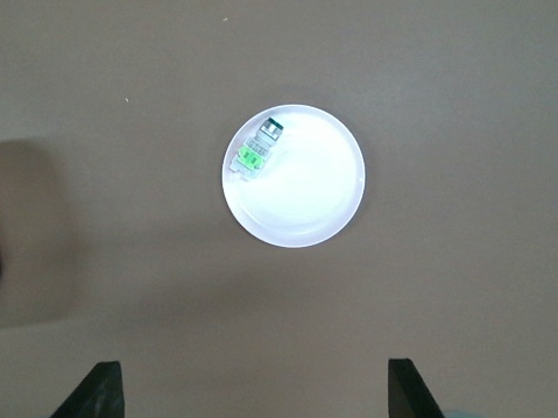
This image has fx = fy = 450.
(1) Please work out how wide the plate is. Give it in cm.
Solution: 18.4 cm
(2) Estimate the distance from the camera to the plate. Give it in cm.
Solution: 59.7 cm
